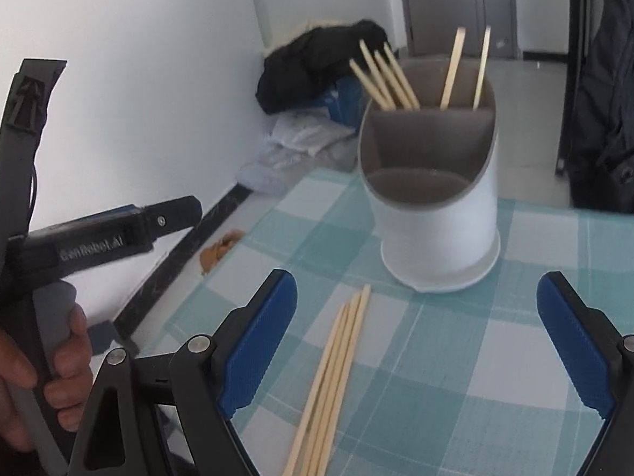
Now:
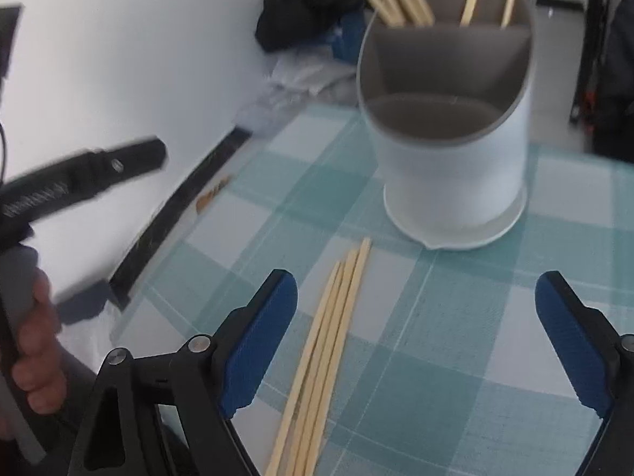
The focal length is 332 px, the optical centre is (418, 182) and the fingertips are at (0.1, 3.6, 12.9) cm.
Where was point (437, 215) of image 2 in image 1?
[425, 264]
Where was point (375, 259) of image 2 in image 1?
[375, 302]
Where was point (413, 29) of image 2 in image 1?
[403, 113]
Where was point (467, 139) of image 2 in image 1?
[447, 202]
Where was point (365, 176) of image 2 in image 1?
[365, 233]
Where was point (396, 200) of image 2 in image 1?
[391, 253]
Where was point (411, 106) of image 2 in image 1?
[402, 178]
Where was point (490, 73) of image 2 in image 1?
[463, 148]
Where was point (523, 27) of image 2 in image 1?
[488, 109]
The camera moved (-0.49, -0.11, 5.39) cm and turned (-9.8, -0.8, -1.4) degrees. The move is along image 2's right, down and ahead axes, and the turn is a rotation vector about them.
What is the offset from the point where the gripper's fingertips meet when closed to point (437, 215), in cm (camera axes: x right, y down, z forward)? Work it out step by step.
Match in image 1: (425, 264)
Lens distortion: small
With the camera's turn undone = (425, 264) rotated by (9.8, 0.8, 1.4) degrees = (428, 206)
Parallax in x = 428 - 437 = -9 px, too small to triangulate
Depth: about 22.1 cm
Right of the camera = (x - centre x) * depth / focal length = (437 - 418) * 22.1 / 332 = 1.3 cm
Down from the camera = (y - centre y) * depth / focal length = (215 - 182) * 22.1 / 332 = 2.2 cm
Offset = (right, down, depth) - fingertips = (1.3, 2.2, 22.1) - (0.1, 3.6, 12.9) = (1.2, -1.4, 9.2) cm
Is that point where the fingertips would close? no
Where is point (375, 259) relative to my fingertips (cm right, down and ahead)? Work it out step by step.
Match in image 1: (375, 302)
Lens distortion: too large to triangulate
Depth: about 24.8 cm
Right of the camera: about -3.3 cm
Down from the camera: about 5.9 cm
Offset = (right, down, depth) - fingertips = (-3.3, 5.9, 24.8) - (0.1, 3.6, 12.9) = (-3.4, 2.3, 11.9) cm
Is that point where the fingertips would close? no
